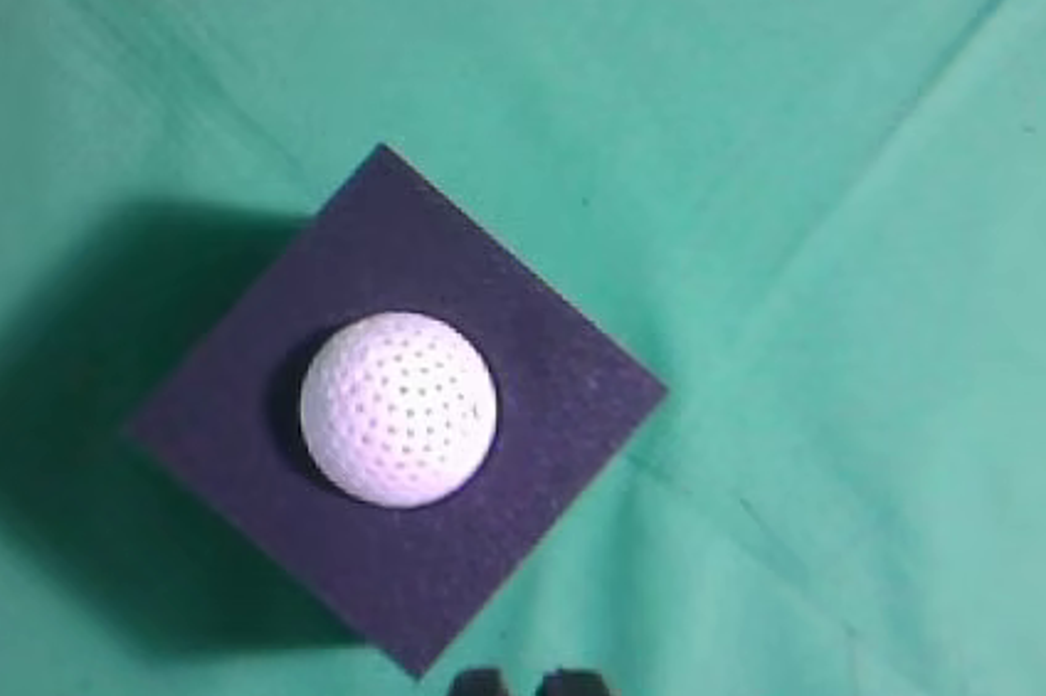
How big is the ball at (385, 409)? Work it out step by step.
Real span: about 4.0 cm
Edge pixels: (299, 409), (497, 409)
Span in the image = 497 - 299 = 198 px
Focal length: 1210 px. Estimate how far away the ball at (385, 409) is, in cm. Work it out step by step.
Depth = focal length * real span / span in the image = 1210 * 4.0 / 198 = 24.4 cm
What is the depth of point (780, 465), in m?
0.34
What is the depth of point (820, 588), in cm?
33.7
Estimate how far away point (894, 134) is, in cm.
34.8
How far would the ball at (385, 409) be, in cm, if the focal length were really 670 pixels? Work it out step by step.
Depth = focal length * real span / span in the image = 670 * 4.0 / 198 = 13.5 cm
